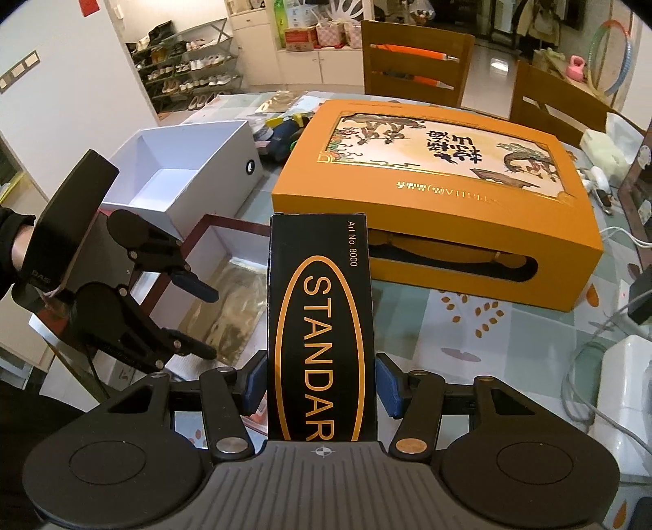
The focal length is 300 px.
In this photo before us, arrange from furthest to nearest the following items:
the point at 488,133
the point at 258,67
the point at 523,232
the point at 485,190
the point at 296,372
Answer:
the point at 258,67 > the point at 488,133 > the point at 485,190 > the point at 523,232 > the point at 296,372

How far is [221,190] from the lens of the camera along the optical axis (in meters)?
0.393

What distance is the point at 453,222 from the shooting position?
0.272m

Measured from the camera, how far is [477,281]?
0.312 m

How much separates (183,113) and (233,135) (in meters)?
2.973

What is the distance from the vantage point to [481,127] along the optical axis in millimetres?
341

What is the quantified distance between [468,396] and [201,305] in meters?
0.341

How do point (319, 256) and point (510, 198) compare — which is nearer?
point (319, 256)

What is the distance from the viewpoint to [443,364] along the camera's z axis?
0.293 metres

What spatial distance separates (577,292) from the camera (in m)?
0.269

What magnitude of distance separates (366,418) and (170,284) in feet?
0.915

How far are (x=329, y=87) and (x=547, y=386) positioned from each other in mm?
2614

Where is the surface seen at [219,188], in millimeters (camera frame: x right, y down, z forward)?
(-142, -132, 390)

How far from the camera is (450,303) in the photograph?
32.7 cm

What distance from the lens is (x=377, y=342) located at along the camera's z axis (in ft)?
1.037

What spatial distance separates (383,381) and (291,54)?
2.705 meters

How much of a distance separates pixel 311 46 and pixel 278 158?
84.95 inches

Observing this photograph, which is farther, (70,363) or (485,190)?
(70,363)

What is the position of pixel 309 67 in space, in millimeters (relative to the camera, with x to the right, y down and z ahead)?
(-111, -1795, 2052)

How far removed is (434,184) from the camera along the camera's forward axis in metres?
0.289

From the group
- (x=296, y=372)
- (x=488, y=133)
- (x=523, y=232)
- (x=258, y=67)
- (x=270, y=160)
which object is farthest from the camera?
(x=258, y=67)

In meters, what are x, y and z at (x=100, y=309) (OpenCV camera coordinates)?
(-0.161, 0.018, 0.178)

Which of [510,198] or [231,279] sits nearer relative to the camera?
[510,198]
